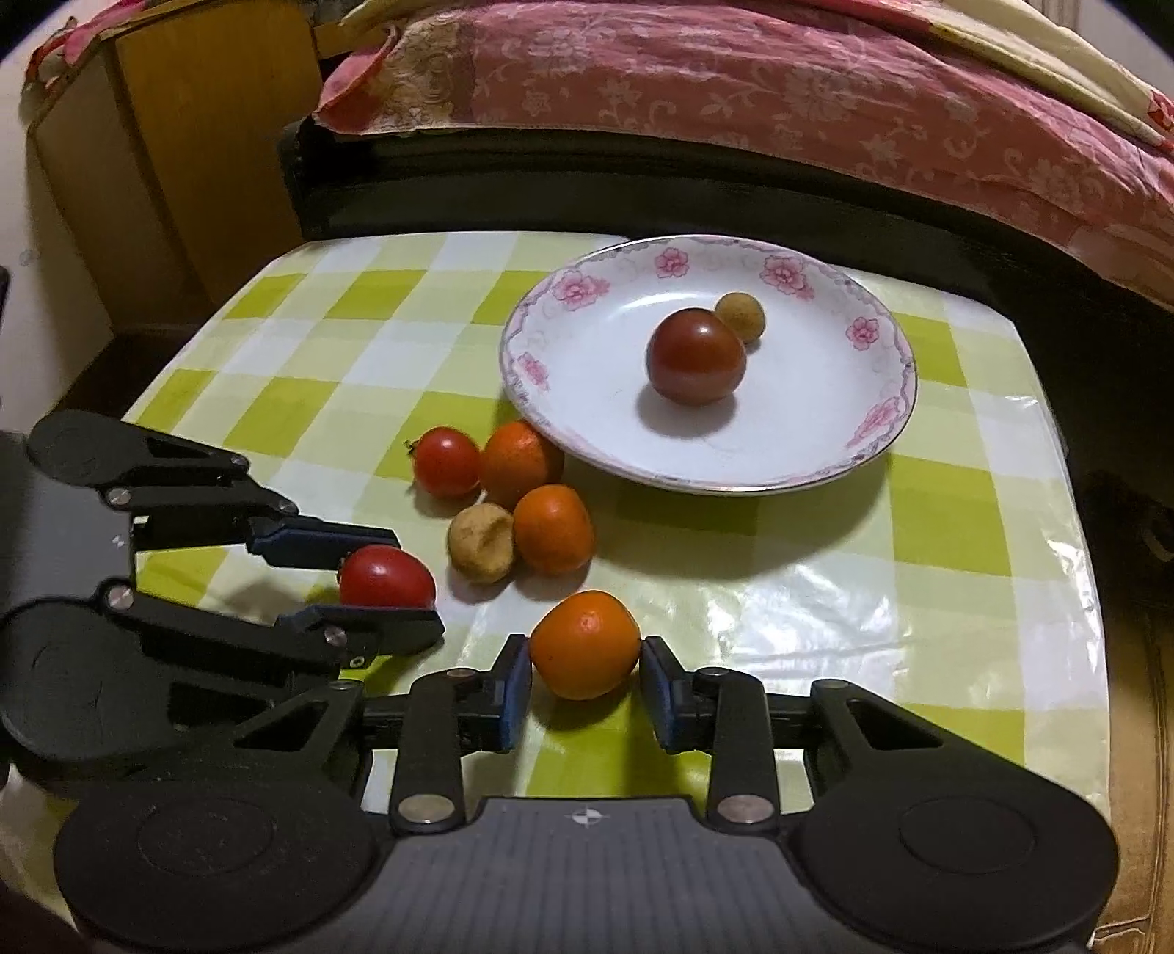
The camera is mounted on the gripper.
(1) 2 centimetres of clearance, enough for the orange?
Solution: No
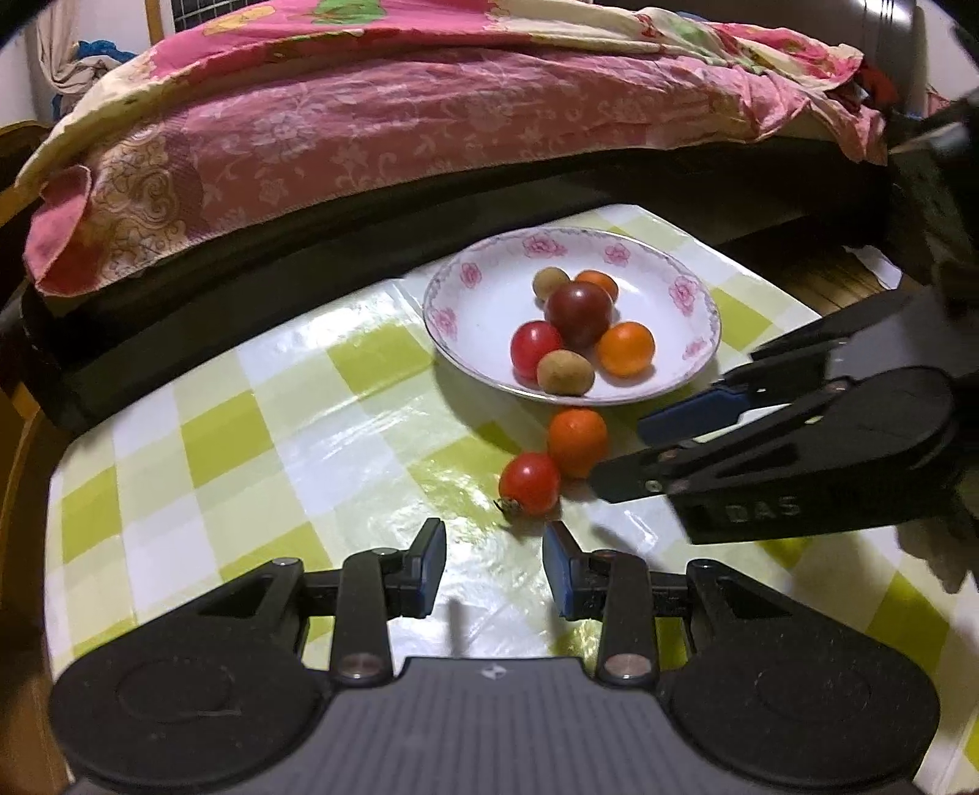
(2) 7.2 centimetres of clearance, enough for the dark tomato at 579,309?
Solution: Yes
